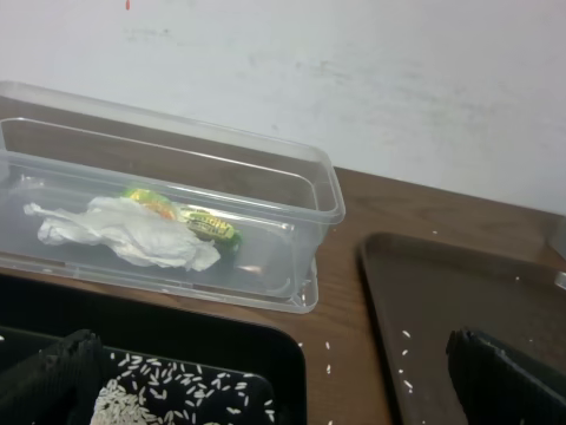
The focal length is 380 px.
Can you tell me the distance from the gripper's fingers to the brown tray at (442, 288) in mm? Format: JSON -> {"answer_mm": 362}
